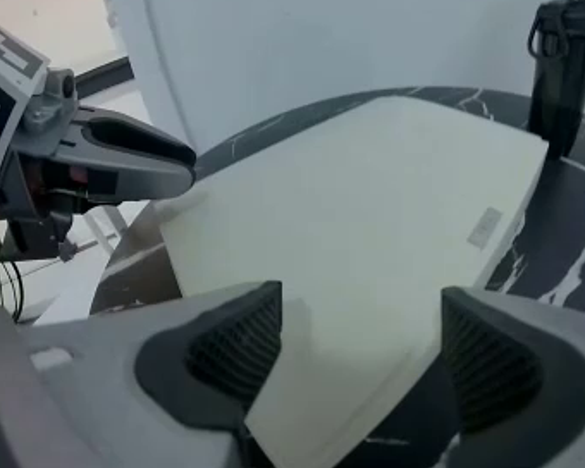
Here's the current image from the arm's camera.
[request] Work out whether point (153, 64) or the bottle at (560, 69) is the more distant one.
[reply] point (153, 64)
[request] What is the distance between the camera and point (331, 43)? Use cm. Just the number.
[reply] 88.0
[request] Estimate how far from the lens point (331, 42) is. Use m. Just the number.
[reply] 0.875
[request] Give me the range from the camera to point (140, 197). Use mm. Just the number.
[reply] 179
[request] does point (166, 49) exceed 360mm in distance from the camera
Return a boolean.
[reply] True
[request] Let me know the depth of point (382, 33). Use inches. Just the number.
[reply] 32.6
